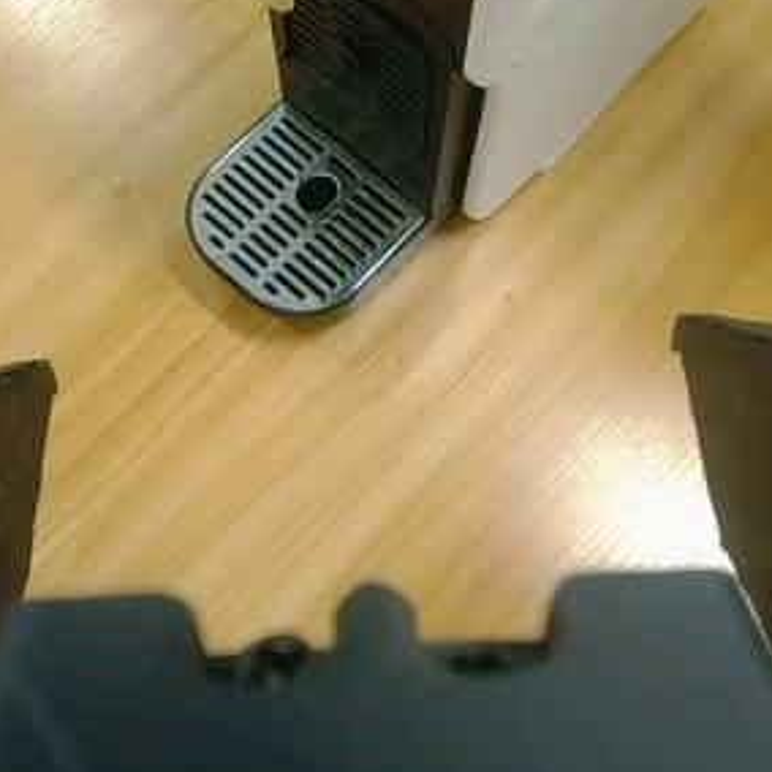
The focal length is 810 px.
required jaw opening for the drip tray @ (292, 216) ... 0.08m
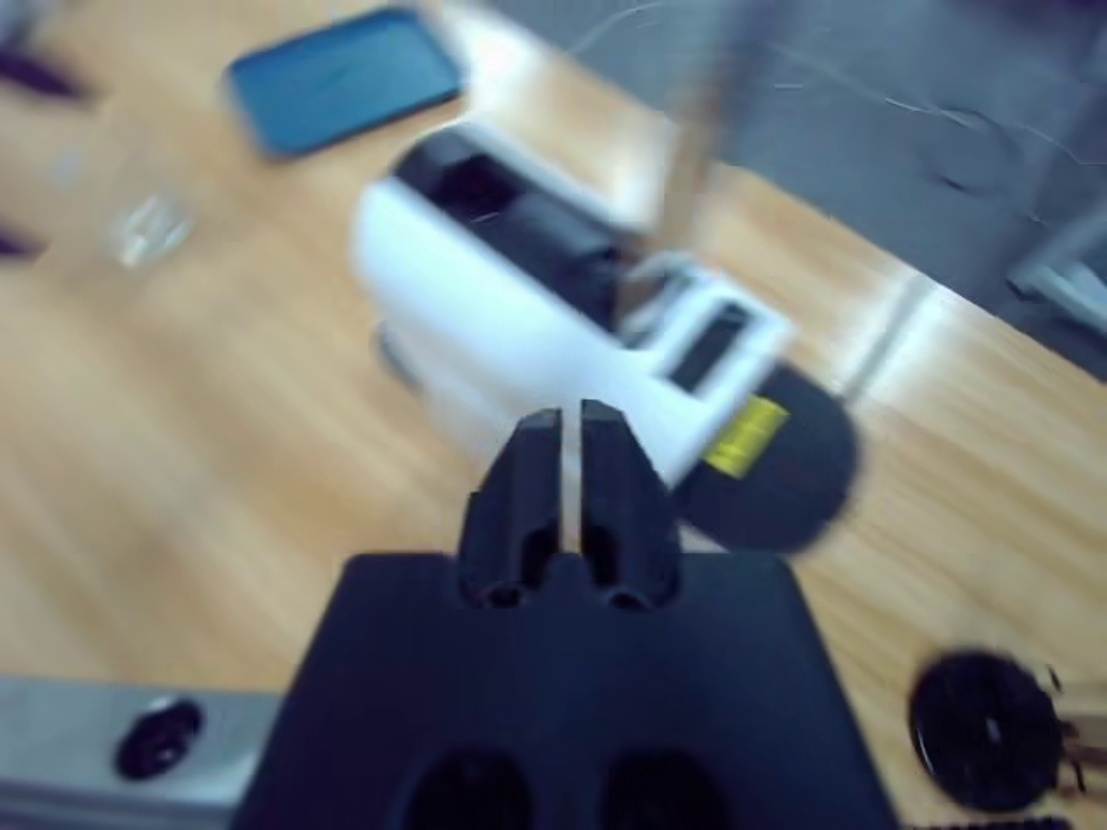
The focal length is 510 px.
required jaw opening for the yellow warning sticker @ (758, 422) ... 0.02m
